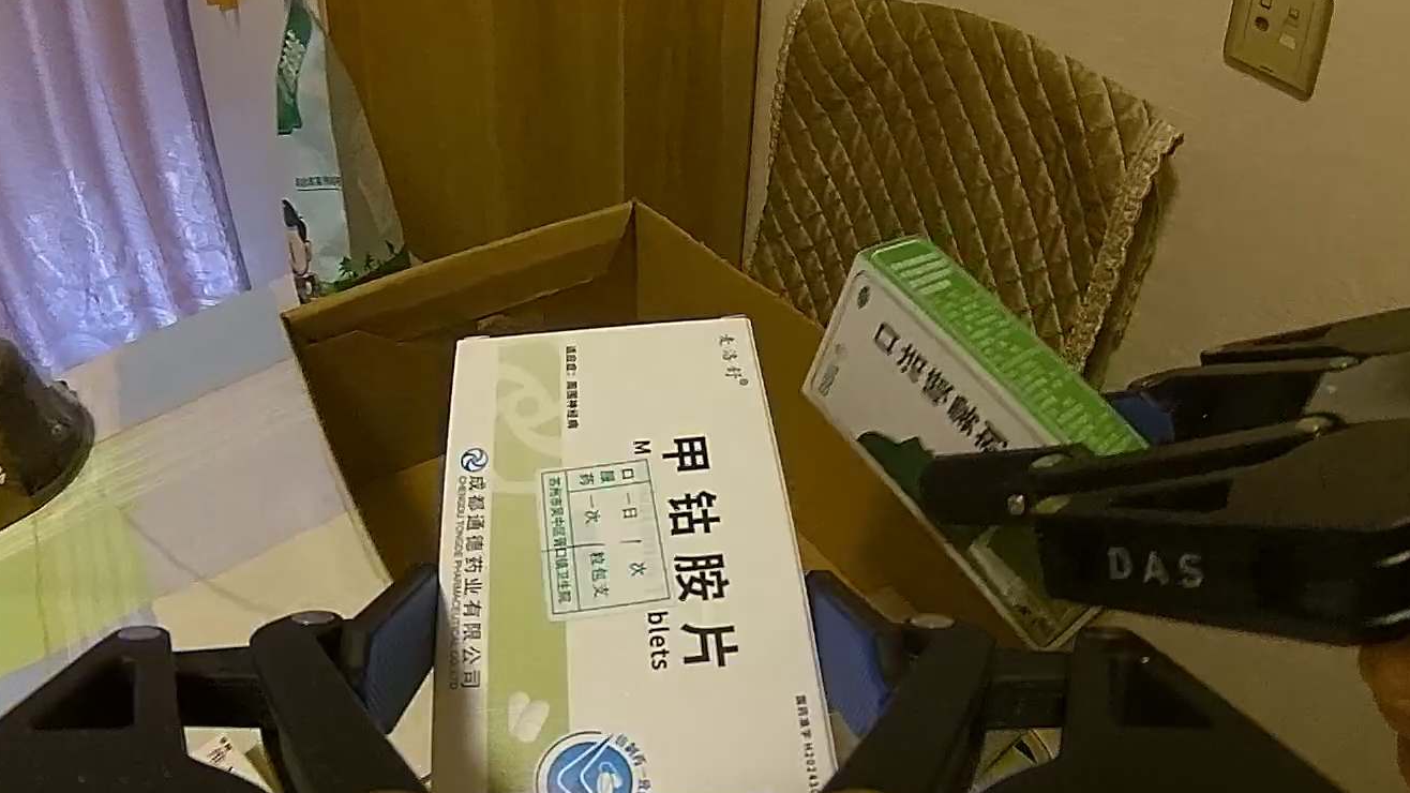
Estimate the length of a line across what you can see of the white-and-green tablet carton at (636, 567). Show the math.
True size ≈ 6.7 cm
Endpoints: (441, 564), (800, 571)
Apparent size = √((800 − 441)² + (571 − 564)²) = 359 px
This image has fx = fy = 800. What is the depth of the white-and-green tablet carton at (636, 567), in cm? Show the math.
Distance = focal length × true size ÷ apparent size = 800 × 6.7 ÷ 359 = 14.9 cm
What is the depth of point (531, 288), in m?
0.442
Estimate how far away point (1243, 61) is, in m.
0.454
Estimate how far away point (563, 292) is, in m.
0.457
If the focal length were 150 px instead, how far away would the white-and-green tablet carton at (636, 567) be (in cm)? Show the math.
Distance = focal length × true size ÷ apparent size = 150 × 6.7 ÷ 359 = 2.8 cm
